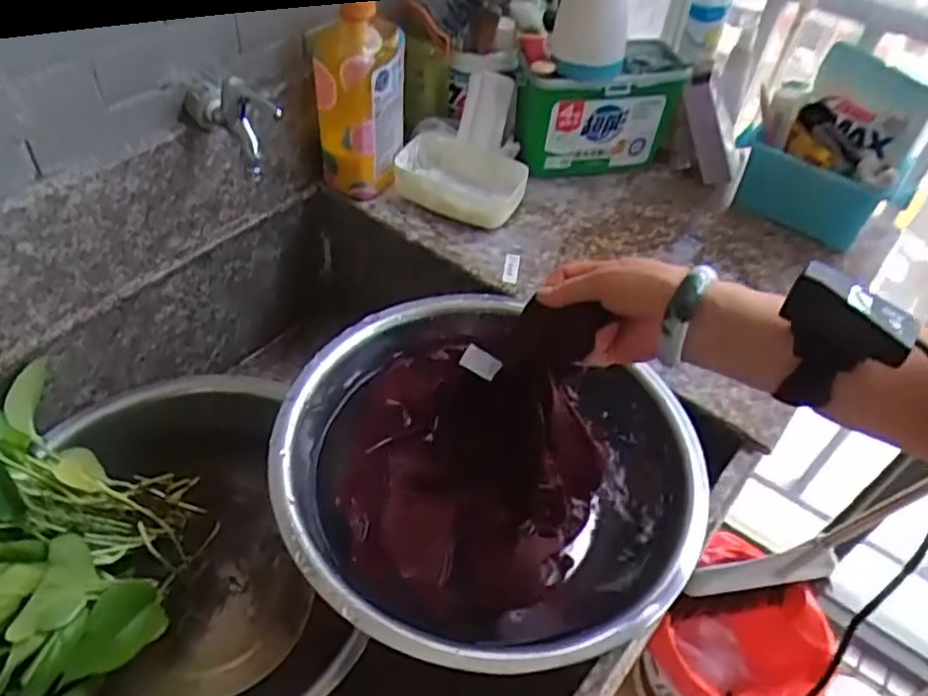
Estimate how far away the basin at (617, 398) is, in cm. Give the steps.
Edge pixels: (268, 481), (709, 484)
Real span ≈ 38.8 cm
Span in the image = √((709 − 268)² + (484 − 481)²) = 441 px
Focal length ≈ 710 px
Distance = focal length × real span ÷ span in the image = 710 × 38.8 ÷ 441 = 62.5 cm
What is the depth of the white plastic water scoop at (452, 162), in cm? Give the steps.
Edge pixels: (482, 70), (483, 229)
Real span ≈ 18.6 cm
Span in the image = √((483 − 482)² + (229 − 70)²) = 159 px
Distance = focal length × real span ÷ span in the image = 710 × 18.6 ÷ 159 = 83.1 cm
